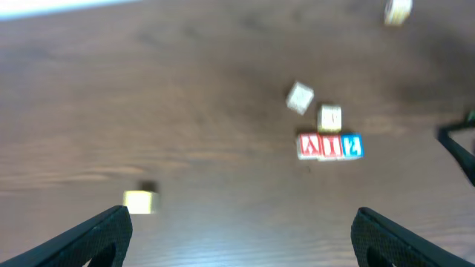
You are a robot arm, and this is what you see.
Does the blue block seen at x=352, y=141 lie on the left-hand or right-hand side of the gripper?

Right.

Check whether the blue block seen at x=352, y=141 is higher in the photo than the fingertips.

Yes.

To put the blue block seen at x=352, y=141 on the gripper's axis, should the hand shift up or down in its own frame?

Down.

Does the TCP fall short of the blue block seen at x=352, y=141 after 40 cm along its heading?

No.

